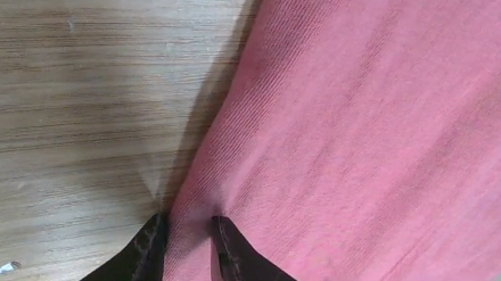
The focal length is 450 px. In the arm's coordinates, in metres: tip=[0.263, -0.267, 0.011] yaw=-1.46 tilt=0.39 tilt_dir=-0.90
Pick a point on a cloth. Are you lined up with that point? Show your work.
Cloth: pixel (380, 147)
Spot straight below the gripper: (188, 222)
Error right in the picture ≈ 0.071 m
Error up in the picture ≈ 0.015 m
Picture right, in the arm's axes = (cos(yaw), sin(yaw)) = (cos(-1.46), sin(-1.46)) = (0.111, -0.994)
Picture up, in the arm's axes = (-sin(yaw), cos(yaw)) = (0.994, 0.111)
Move = error right · picture right + error up · picture up = 0.071 · (0.111, -0.994) + 0.015 · (0.994, 0.111) = (0.023, -0.069) m
New position = tip + move = (0.263, -0.267) + (0.023, -0.069) = (0.286, -0.336) m
Distance to move = √(0.023² + (-0.069)²) = 0.073 m
Lined up (within 0.02 m)? 0.073 ≥ 0.02, so no
